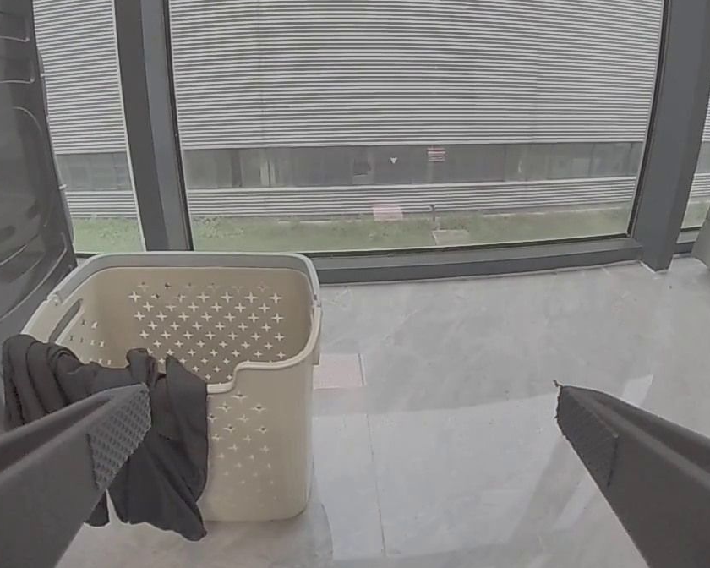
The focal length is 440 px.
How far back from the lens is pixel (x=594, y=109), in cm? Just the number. 112.3
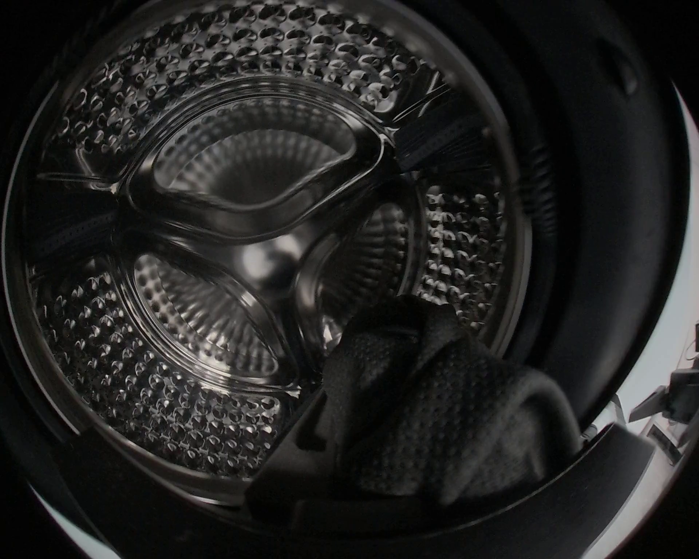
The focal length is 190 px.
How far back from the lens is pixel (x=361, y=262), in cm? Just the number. 31.3
